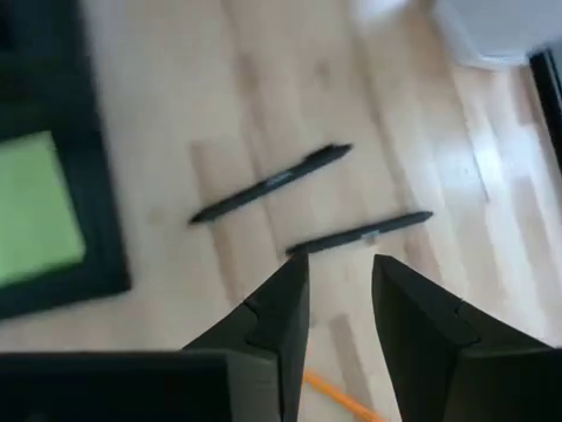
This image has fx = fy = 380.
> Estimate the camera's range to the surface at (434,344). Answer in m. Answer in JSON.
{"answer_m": 0.063}
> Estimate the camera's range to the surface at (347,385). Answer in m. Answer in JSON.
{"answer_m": 0.292}
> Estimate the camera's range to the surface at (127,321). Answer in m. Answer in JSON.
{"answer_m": 0.249}
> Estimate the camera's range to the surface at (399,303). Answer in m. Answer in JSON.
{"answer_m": 0.079}
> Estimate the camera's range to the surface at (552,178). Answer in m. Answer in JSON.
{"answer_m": 0.406}
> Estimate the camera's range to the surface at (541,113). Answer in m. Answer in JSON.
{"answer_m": 0.415}
